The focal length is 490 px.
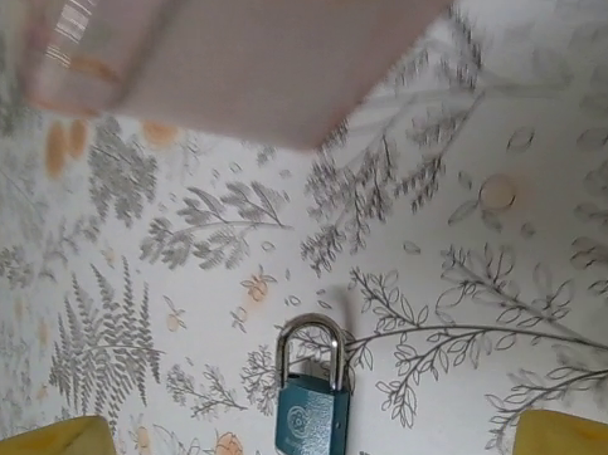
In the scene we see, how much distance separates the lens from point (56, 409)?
1.081 ft

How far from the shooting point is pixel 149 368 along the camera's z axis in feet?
0.79

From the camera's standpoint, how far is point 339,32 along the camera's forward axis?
0.406ft

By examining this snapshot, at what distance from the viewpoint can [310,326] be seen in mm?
159

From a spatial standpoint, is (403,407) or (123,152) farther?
(123,152)

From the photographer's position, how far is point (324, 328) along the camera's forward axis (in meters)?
0.15

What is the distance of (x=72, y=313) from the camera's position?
0.31 meters

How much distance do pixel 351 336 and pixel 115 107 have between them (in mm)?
93

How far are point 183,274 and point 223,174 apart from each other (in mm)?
52

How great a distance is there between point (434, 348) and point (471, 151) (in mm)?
53

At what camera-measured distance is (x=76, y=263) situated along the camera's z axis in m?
0.31

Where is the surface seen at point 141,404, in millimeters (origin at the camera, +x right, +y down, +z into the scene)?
(-82, 90, 245)

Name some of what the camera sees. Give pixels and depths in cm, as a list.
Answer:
- flowered table (531, 302): 11.4 cm
- padlock (311, 420): 15.0 cm

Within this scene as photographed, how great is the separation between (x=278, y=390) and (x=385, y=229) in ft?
0.24

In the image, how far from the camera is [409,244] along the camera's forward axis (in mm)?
139

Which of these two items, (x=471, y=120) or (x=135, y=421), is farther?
(x=135, y=421)

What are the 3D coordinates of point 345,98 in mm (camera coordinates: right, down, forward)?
(12, -38, 148)

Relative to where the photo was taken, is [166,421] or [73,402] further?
[73,402]
